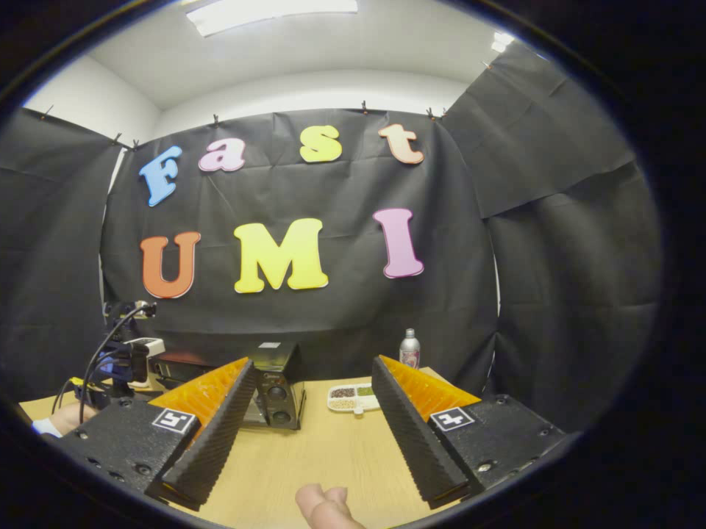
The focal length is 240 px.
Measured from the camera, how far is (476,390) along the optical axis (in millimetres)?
860

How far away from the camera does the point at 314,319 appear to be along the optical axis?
0.833m

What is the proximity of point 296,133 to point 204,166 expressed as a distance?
1.550 ft

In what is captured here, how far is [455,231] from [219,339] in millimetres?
1097

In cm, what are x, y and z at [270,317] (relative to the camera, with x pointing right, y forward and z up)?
(-30.1, 81.3, -22.6)

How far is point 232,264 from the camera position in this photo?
825mm

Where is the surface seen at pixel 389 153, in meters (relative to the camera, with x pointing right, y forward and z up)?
(0.191, 0.986, 0.579)

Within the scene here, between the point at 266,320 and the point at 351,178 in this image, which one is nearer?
the point at 266,320

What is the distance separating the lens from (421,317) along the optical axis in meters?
0.890

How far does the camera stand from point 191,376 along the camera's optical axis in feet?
1.210

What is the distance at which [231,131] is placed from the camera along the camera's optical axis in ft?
2.979

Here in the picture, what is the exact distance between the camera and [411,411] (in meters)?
0.082

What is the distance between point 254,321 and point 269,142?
3.015 feet

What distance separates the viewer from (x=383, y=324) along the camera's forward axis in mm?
867

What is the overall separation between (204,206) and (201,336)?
2.057ft

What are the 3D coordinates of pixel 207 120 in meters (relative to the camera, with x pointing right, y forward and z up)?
(-0.827, 0.973, 1.028)

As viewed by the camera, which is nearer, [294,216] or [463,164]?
[294,216]

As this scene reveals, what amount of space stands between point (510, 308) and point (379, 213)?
0.719m

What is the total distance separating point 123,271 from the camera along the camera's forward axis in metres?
0.680

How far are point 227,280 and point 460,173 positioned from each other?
1188mm

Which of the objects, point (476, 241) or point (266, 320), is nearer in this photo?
point (266, 320)
